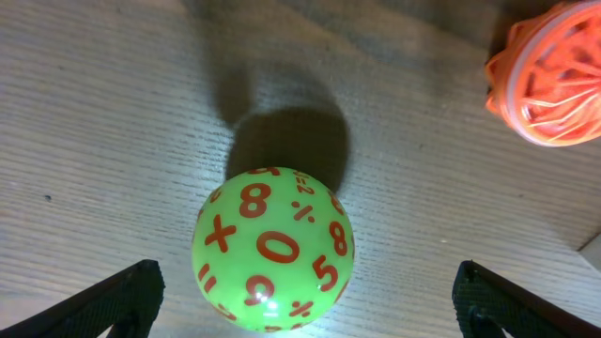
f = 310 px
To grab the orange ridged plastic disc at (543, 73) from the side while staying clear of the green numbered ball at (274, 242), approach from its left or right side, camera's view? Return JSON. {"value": "right"}
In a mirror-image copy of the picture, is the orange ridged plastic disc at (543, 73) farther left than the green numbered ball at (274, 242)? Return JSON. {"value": "yes"}
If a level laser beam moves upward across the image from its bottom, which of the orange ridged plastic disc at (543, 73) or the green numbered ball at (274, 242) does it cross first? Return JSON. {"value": "the green numbered ball"}
